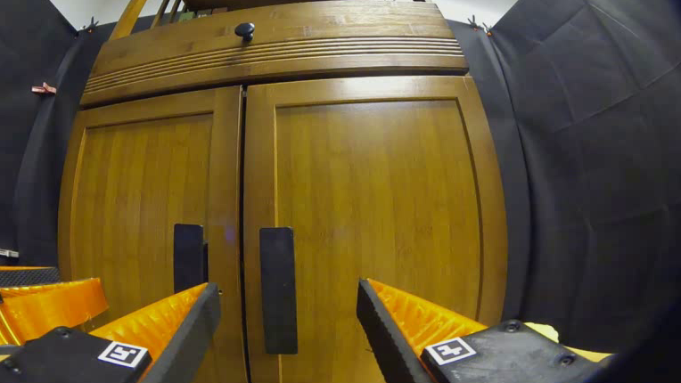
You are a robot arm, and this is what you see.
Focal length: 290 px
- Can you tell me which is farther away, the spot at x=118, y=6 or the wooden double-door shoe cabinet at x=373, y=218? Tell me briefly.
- That would be the spot at x=118, y=6.
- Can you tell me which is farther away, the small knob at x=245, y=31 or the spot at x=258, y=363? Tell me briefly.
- That would be the small knob at x=245, y=31.
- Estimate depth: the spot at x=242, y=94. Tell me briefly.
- That's 12.0 inches.
